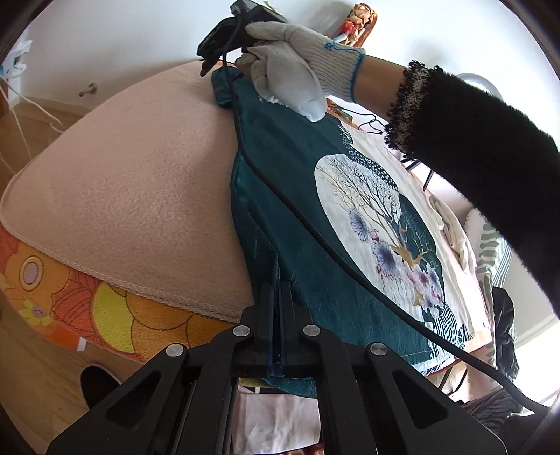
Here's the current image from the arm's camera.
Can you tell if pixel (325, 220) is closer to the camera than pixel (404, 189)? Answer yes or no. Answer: yes
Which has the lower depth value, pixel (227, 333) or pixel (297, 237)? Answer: pixel (227, 333)
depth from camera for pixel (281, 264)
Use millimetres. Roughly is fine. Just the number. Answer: 142
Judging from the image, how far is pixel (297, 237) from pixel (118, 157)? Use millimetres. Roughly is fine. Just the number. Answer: 163
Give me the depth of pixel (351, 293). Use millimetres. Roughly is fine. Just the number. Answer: 159
